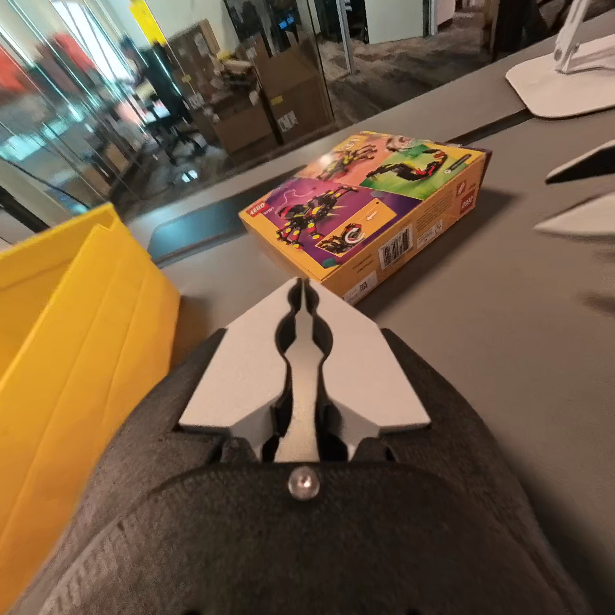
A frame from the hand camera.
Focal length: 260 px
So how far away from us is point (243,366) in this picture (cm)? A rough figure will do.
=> 8 cm.
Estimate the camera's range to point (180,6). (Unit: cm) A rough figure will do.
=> About 472 cm.
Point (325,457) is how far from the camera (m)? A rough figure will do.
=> Approximately 0.15 m.
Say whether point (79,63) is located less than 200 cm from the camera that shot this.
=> no
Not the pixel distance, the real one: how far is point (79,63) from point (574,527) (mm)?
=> That's roughly 5619 mm.
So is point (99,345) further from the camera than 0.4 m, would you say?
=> no
